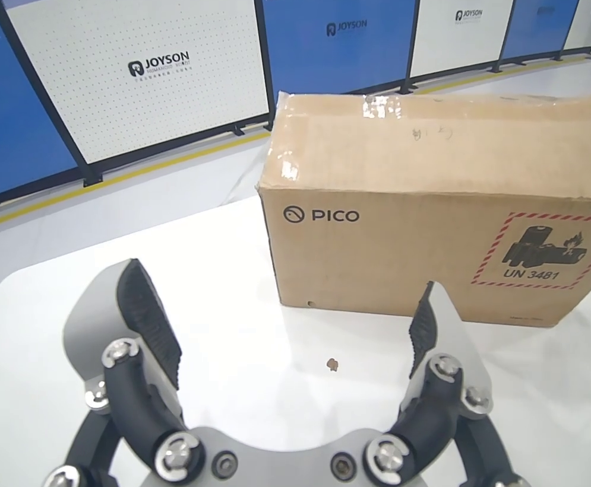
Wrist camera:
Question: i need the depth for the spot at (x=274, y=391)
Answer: ~10.6 inches.

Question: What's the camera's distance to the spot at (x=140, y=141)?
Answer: ~83.5 inches.

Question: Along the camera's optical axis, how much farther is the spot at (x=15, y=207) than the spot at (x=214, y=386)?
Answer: ~62.0 inches.

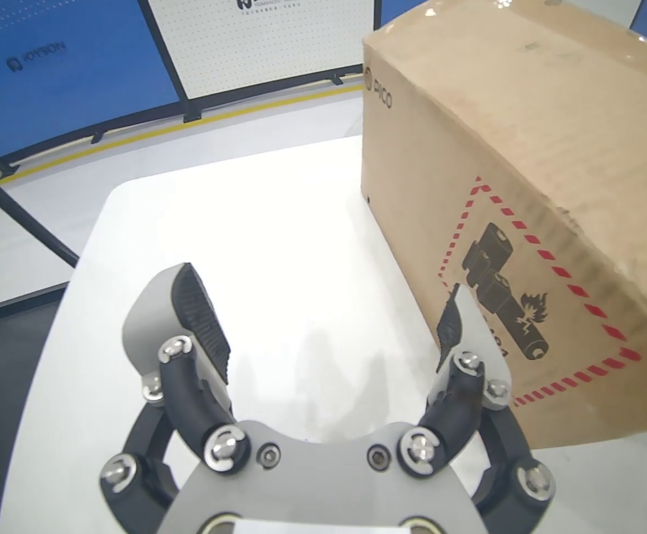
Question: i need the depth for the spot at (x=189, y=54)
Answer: ~67.7 inches.

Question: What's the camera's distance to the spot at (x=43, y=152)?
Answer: ~74.0 inches.

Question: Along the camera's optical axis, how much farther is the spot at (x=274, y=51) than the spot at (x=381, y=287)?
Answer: ~63.3 inches.

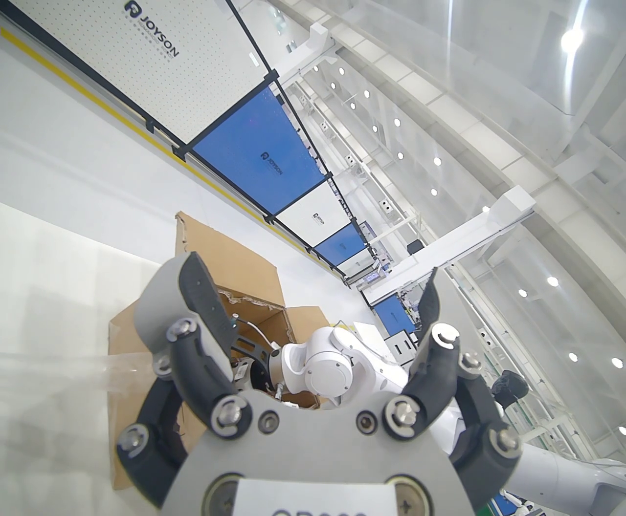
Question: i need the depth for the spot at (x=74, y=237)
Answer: ~15.1 inches.

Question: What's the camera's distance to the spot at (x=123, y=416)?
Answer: ~10.7 inches.

